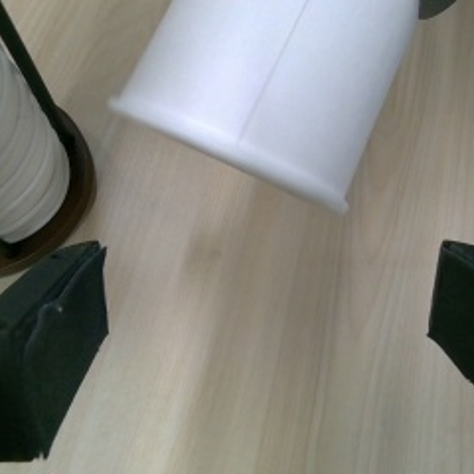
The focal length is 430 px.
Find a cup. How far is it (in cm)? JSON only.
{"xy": [283, 89], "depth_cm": 10.5}
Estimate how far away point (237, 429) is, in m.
0.202
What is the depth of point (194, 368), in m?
0.210
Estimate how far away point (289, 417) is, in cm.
20.4
